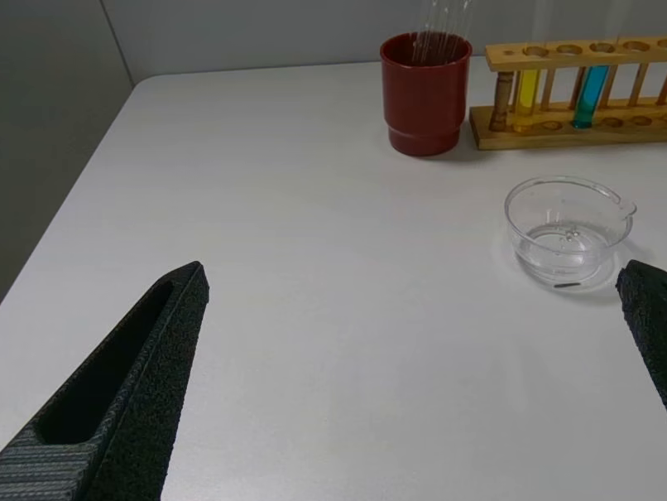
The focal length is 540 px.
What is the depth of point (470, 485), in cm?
28.6
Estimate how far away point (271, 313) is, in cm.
37.8
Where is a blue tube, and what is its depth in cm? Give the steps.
Location: (598, 71)
Opposite edges: (580, 128), (599, 66)
Span in pixels = sqrt((599 - 580)^2 + (128 - 66)^2) = 65 px
Physical span: about 5.7 cm
Distance from the camera = focal length * physical span / span in pixels = 540 * 5.7 / 65 = 47.4 cm
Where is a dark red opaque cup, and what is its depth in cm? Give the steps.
Location: (425, 89)
Opposite edges: (383, 94), (466, 94)
Span in pixels = 466 - 383 = 83 px
Physical span: about 7.4 cm
Distance from the camera = focal length * physical span / span in pixels = 540 * 7.4 / 83 = 48.1 cm
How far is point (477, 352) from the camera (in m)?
0.35
